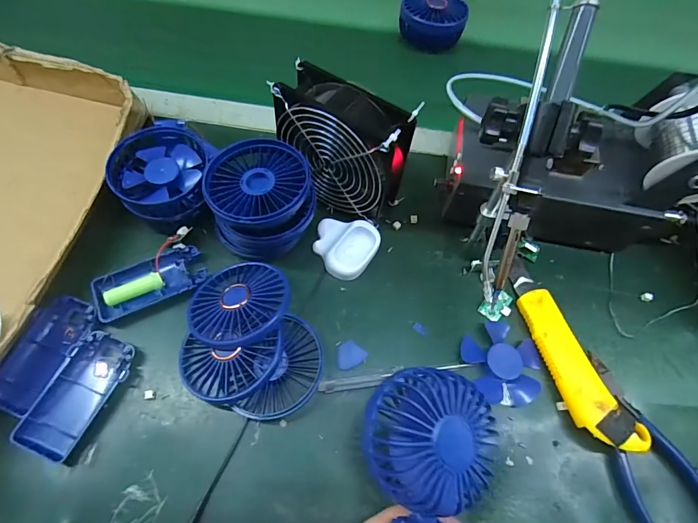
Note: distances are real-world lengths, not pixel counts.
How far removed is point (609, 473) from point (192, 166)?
1.471ft

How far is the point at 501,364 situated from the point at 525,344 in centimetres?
3.5

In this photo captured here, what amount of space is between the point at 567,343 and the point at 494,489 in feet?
0.44

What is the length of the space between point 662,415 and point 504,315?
0.497 feet

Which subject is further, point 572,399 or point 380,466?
point 572,399

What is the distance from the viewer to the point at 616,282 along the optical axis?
1.303 feet

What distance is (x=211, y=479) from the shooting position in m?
0.31

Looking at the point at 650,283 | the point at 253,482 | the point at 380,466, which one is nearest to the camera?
the point at 380,466

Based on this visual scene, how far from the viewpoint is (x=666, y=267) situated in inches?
15.81

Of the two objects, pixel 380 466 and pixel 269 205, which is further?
pixel 269 205

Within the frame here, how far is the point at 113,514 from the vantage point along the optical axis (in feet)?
0.96

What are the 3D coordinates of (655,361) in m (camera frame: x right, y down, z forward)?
(0.272, 0.089, 0.360)

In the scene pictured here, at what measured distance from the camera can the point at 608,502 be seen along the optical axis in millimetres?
313

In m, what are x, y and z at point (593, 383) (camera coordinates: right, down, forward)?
(0.199, 0.099, 0.329)

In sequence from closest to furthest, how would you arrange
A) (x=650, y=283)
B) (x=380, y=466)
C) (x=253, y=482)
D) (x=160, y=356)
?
1. (x=380, y=466)
2. (x=253, y=482)
3. (x=160, y=356)
4. (x=650, y=283)

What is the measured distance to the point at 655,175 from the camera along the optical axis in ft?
1.05

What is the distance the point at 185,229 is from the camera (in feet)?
1.23

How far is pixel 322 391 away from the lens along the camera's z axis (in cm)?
33.3

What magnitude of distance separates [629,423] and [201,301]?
359 millimetres

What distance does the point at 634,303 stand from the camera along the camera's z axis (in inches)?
15.14

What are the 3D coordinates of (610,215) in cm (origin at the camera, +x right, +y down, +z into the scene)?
(23.0, -4.1, 35.6)

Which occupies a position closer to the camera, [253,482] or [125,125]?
[253,482]

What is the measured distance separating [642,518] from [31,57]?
692mm
